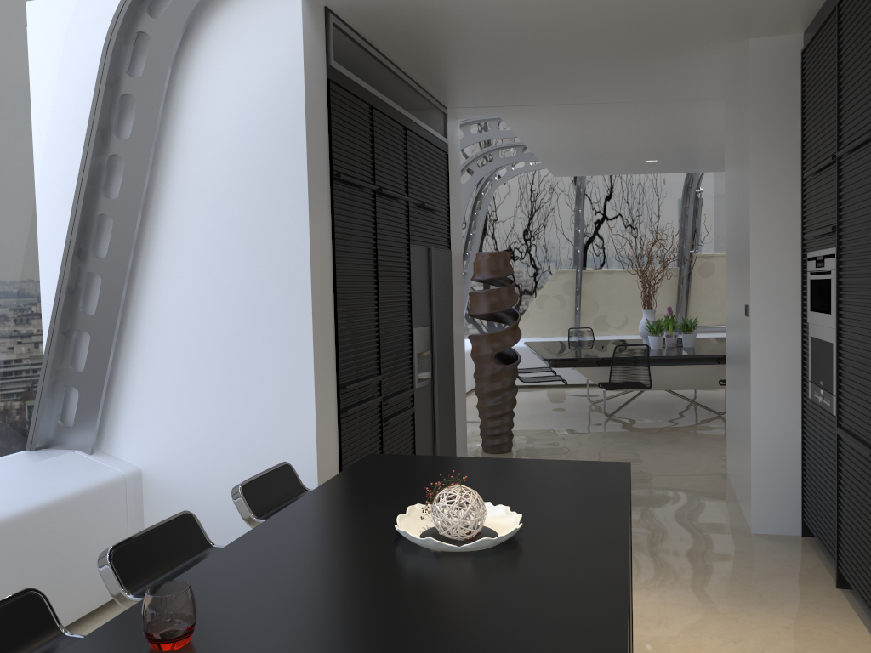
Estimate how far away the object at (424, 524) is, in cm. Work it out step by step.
Edge pixels: (395, 528), (522, 524)
Real size ≈ 33.4 cm
Size in the image = √((522 - 395)² + (528 - 524)²) = 127 px
Focal length ≈ 750 px
Depth = focal length · real size / size in the image = 750 · 33.4 / 127 = 197.2 cm
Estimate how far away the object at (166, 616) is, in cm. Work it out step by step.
Edge pixels: (168, 581), (168, 651)
Real size ≈ 13.1 cm
Size in the image = 651 - 581 = 70 px
Depth = focal length · real size / size in the image = 750 · 13.1 / 70 = 140.4 cm
